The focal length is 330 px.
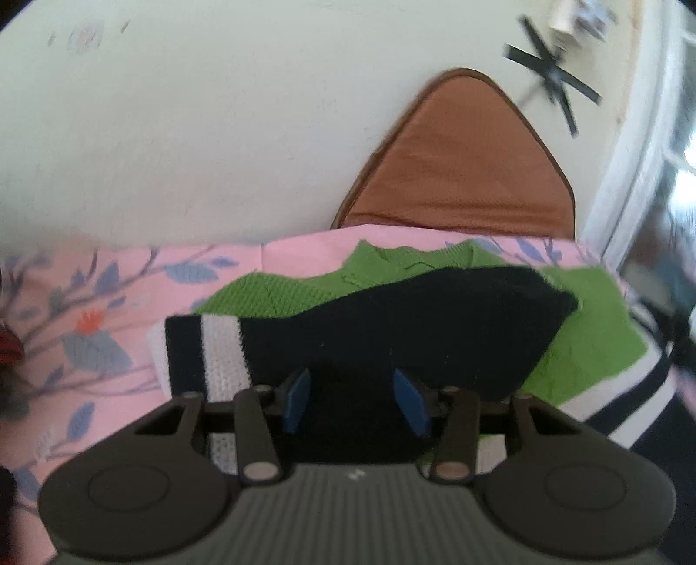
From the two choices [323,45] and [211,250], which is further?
[211,250]

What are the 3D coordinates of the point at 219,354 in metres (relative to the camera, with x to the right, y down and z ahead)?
(-0.070, 0.029, 0.153)

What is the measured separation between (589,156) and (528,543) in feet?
1.88

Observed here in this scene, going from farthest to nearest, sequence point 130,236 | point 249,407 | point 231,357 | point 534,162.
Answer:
point 534,162 → point 130,236 → point 231,357 → point 249,407

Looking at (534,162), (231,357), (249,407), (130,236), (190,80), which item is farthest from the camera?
(534,162)

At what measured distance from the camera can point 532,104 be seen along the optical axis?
11.99 inches

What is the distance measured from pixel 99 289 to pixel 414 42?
1.148 ft

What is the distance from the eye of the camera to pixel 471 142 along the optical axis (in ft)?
0.99

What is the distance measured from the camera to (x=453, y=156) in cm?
30.4

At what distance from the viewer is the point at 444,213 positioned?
1.112 feet

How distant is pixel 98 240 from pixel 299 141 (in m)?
0.21

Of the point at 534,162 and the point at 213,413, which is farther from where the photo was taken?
the point at 534,162

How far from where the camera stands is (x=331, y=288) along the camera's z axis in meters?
0.22

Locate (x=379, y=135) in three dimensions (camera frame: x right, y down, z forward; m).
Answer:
(0.021, -0.155, 0.281)

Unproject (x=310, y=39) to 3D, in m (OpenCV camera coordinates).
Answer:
(-0.039, -0.214, 0.203)

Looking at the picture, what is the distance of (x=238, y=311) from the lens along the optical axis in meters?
0.19

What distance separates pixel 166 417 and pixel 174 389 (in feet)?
0.21

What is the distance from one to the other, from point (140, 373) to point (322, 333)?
11.1 centimetres

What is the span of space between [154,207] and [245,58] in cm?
15.1

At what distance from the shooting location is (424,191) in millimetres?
317

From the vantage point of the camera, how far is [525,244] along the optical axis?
0.37 meters

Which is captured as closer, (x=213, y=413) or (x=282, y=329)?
(x=213, y=413)

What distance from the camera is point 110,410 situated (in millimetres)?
128
